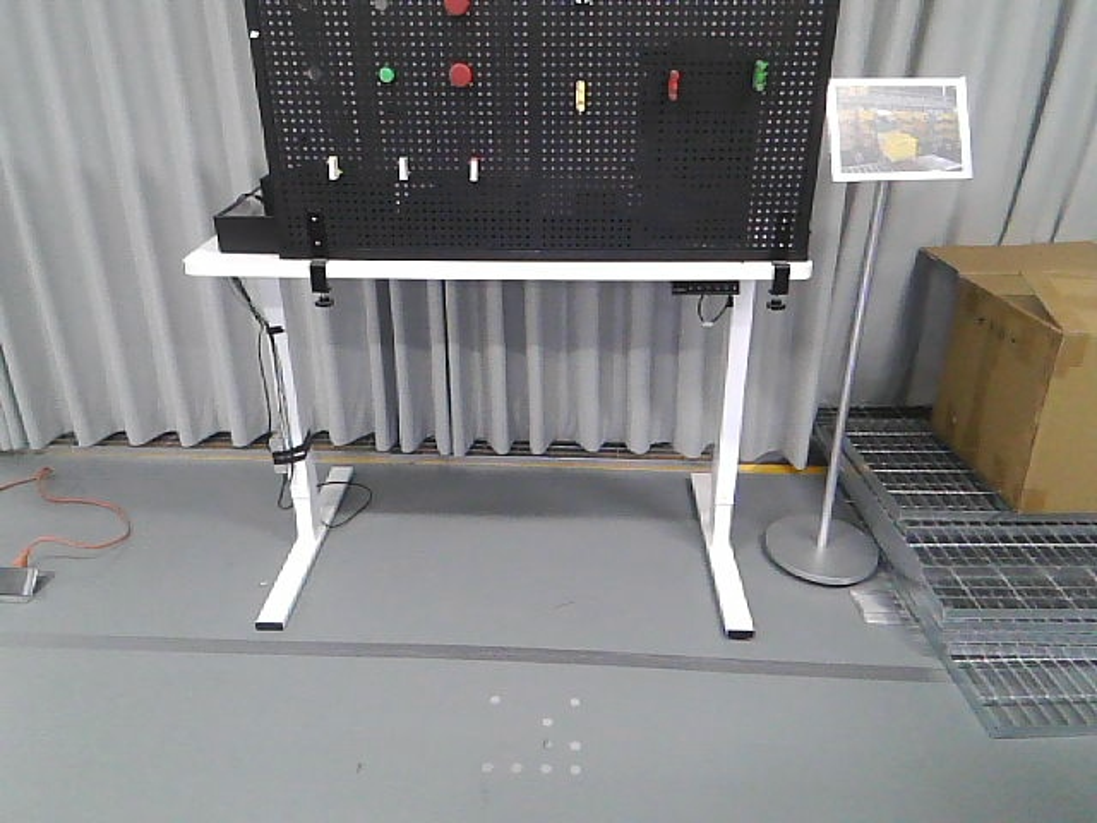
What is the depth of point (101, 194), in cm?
233.1
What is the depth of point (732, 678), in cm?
177.5
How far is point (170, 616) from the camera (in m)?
1.98
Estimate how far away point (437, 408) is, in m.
2.52
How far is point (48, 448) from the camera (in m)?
2.51
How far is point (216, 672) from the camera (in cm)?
180.7
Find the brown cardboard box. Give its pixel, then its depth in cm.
(1005, 338), 189.5 cm
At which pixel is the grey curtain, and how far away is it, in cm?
(124, 124), 222.6 cm
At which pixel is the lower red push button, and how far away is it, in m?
(461, 74), 1.429 m
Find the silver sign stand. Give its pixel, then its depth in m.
(811, 549), 2.166 m
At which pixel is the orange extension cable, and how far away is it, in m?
(28, 554), 2.080 m
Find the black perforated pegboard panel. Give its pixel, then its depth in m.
(386, 129), 1.491 m
